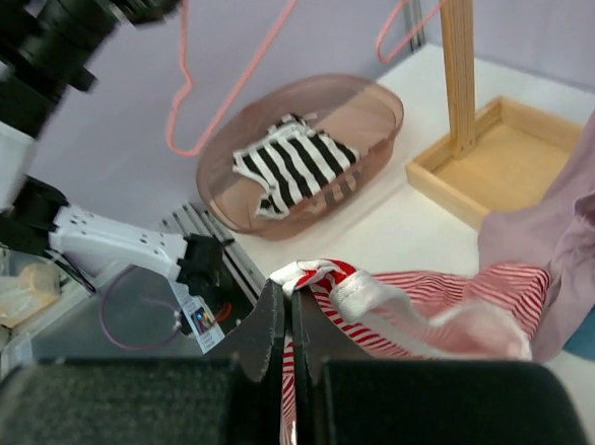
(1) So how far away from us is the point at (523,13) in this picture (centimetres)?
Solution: The camera is 78.0 centimetres from the point at (523,13).
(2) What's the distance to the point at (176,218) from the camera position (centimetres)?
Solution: Roughly 93.9 centimetres.
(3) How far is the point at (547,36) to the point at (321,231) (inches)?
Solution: Approximately 22.6 inches.
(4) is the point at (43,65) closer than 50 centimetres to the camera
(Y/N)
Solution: Y
